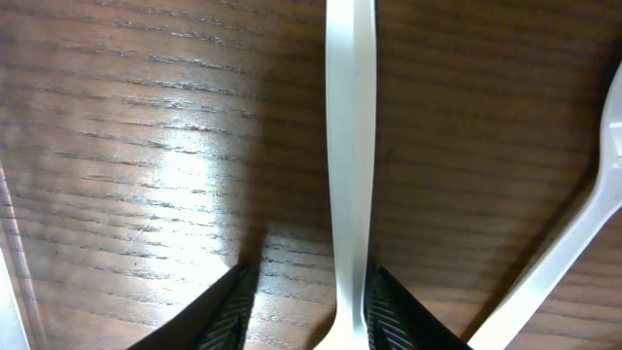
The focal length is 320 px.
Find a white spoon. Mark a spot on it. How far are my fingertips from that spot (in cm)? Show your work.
Where the fingertips would meet: at (307, 289), depth ≈ 9.5 cm
White spoon: at (360, 122), depth ≈ 7.8 cm
Forward = object depth - fingertip depth = 7.8 - 9.5 = -1.7 cm
Right of the fingertips ≈ 1.3 cm
Down from the fingertips ≈ -4.7 cm
Distance = sqrt(forward^2 + right^2 + down^2) = sqrt((-1.7)^2 + 1.3^2 + (-4.7)^2) = 5.2 cm
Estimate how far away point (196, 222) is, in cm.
9.0
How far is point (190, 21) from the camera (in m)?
0.07
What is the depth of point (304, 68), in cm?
7.4
